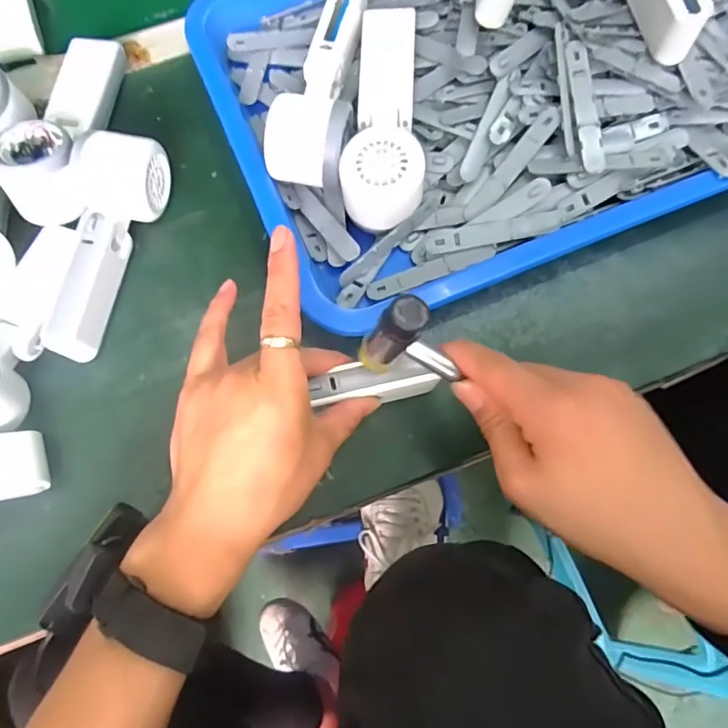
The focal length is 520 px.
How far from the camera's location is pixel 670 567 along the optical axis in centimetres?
23.8

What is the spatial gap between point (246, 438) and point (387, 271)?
19.2 cm

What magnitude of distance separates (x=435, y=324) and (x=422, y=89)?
184 mm

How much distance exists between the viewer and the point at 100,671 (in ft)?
0.73

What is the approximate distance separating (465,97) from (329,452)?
29.2 centimetres

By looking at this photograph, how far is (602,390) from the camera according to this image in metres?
0.26

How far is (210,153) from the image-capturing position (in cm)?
41.7

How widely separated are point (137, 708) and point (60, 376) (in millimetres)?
236

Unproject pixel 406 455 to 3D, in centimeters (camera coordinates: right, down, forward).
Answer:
(2.7, 6.2, 35.4)

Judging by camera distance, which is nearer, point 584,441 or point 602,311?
point 584,441

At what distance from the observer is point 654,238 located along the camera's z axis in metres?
0.42

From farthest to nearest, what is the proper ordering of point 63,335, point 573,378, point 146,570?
point 63,335 → point 573,378 → point 146,570

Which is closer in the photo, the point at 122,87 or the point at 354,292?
the point at 354,292

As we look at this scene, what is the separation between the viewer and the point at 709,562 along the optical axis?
235mm

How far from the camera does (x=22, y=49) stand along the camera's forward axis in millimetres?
428

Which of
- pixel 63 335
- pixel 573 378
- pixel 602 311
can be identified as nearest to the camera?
pixel 573 378

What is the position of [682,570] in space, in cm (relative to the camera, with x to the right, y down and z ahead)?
(13.8, 9.0, 23.6)

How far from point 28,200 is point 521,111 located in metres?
0.36

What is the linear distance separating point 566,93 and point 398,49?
12.3 cm

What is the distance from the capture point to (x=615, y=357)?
1.237 ft

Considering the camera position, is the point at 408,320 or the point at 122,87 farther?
the point at 122,87

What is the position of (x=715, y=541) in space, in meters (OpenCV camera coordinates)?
(0.154, 0.078, 0.239)

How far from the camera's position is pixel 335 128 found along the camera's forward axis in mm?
344
